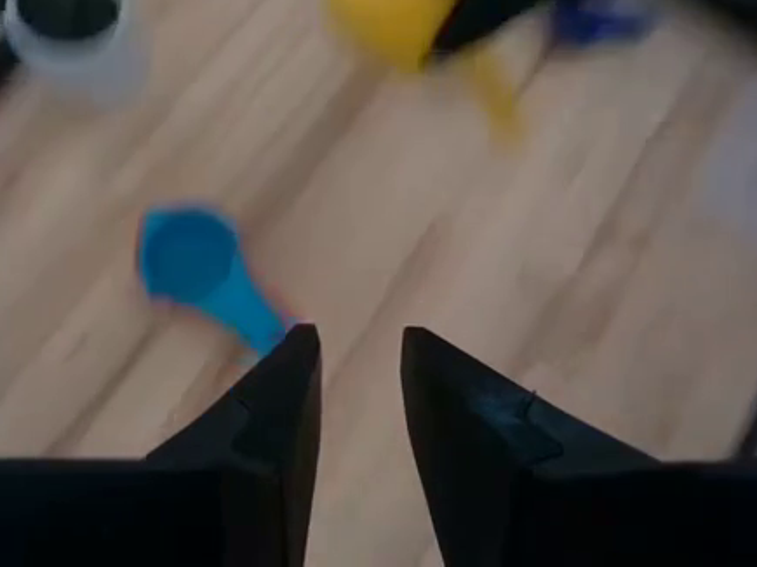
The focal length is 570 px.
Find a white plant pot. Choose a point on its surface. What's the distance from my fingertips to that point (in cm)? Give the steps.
Where the fingertips would meet: pixel (369, 357), depth ≈ 11.0 cm
White plant pot: pixel (94, 65), depth ≈ 44.6 cm
Ahead = object depth - fingertip depth = 44.6 - 11.0 = 33.6 cm
Right of the fingertips ≈ -18.7 cm
Down from the fingertips ≈ -17.3 cm
Straight-line distance = √(ahead² + right² + down²) = √(33.6² + (-18.7)² + (-17.3)²) = 42.2 cm
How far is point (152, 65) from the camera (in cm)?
51.9
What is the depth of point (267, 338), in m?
0.418
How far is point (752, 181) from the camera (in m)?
0.568
